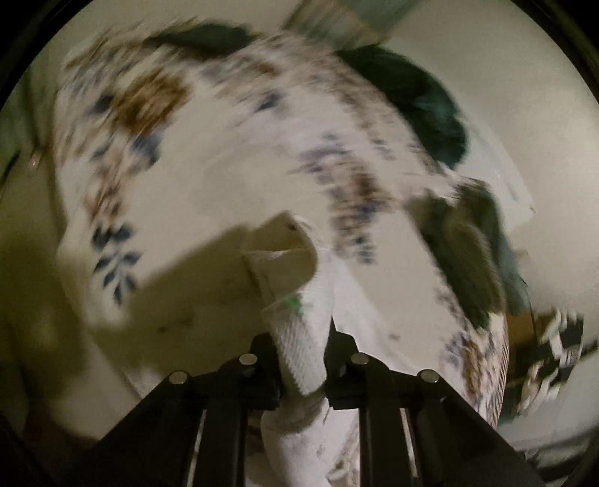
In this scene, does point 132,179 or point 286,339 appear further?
point 132,179

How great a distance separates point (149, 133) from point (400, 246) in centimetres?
44.5

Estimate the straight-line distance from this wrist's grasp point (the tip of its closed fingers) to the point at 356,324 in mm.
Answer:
168

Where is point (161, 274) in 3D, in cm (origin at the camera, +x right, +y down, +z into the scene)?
(-13.6, 1.9, 19.4)

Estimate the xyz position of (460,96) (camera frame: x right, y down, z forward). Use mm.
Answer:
(1219, -1222, 1128)

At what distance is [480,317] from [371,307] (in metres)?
0.378

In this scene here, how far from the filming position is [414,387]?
59mm

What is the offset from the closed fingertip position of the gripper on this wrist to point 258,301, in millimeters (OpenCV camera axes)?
(-44, 12, 99)

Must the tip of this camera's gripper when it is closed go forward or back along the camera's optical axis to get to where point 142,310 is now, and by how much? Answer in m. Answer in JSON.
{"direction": "forward", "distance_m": 0.042}

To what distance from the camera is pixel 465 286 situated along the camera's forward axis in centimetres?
42.2

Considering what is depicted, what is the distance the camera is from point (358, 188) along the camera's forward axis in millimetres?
393

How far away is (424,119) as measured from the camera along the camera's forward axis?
0.853 metres

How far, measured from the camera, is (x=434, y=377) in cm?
6.1

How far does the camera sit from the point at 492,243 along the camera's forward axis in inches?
13.93

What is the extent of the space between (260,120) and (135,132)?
20.6 centimetres

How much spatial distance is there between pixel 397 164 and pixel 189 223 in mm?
565

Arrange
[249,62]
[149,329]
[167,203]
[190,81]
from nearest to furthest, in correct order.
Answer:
[149,329] < [167,203] < [190,81] < [249,62]

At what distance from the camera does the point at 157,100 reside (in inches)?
9.95

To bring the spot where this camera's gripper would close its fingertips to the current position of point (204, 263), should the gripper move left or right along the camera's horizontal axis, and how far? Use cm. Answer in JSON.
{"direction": "left", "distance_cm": 9.9}

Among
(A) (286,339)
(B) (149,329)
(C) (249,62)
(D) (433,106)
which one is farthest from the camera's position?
(D) (433,106)

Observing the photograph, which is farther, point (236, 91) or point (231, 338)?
point (236, 91)

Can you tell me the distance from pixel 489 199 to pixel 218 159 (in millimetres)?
500

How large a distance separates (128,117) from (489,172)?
205.3 cm

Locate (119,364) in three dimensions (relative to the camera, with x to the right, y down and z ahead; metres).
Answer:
(-0.167, 0.100, 0.143)

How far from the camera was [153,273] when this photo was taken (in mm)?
191

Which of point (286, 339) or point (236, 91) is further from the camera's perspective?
point (236, 91)

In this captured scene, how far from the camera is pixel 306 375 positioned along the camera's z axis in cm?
7.1
